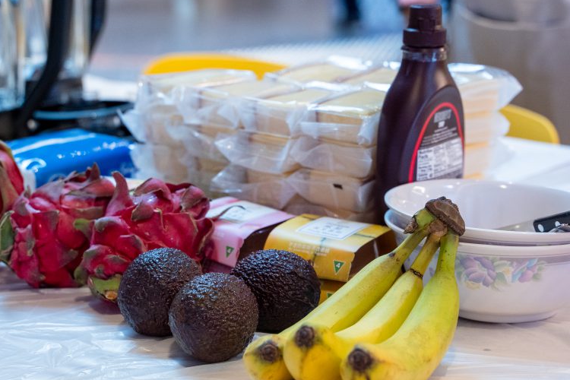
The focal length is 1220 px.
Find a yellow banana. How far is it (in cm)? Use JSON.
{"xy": [335, 308], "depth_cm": 92.1}
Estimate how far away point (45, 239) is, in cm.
105.5
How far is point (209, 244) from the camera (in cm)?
108.2
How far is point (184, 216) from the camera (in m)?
1.05
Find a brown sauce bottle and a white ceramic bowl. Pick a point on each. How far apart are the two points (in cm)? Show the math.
Brown sauce bottle: at (420, 111), depth ≈ 109.9 cm
White ceramic bowl: at (520, 276), depth ≈ 96.8 cm
Offset across the image ≈ 15.4 cm
Depth offset = 109.9 - 96.8 = 13.1 cm
Total distance = √(offset across the image² + depth offset²) = √(15.4² + 13.1²) = 20.2 cm
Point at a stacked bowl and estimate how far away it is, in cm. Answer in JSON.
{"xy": [508, 252], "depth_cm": 95.6}
